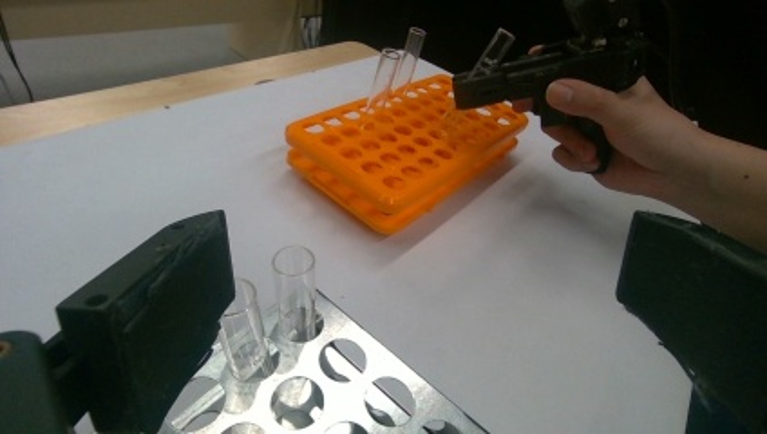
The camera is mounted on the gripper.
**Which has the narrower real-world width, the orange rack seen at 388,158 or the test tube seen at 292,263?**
the test tube

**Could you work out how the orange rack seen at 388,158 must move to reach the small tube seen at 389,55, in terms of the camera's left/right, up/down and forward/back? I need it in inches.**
0.0 inches to the right, 3.0 inches up, 0.8 inches back

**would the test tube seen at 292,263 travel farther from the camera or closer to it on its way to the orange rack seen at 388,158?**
farther

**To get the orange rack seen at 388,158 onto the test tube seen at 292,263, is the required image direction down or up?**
down

